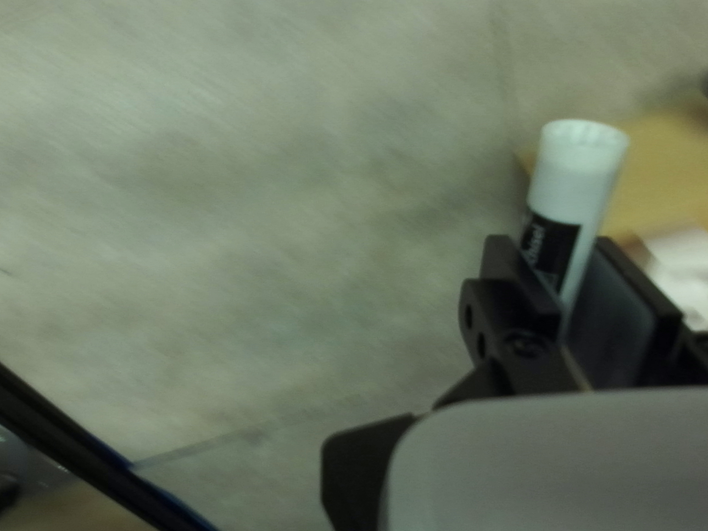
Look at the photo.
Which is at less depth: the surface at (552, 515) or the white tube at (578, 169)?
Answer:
The closer one is the surface at (552, 515).
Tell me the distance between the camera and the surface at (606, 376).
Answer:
The surface at (606, 376) sits about 142 millimetres away.
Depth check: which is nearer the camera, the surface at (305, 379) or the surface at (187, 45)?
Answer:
Closer: the surface at (187, 45)
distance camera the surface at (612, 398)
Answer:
The camera is 86 millimetres from the surface at (612, 398).
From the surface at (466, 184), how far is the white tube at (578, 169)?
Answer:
About 158 millimetres.
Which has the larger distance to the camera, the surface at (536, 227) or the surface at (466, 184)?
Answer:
Probably the surface at (466, 184).
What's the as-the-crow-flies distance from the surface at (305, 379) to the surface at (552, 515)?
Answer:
My estimate is 323 millimetres.
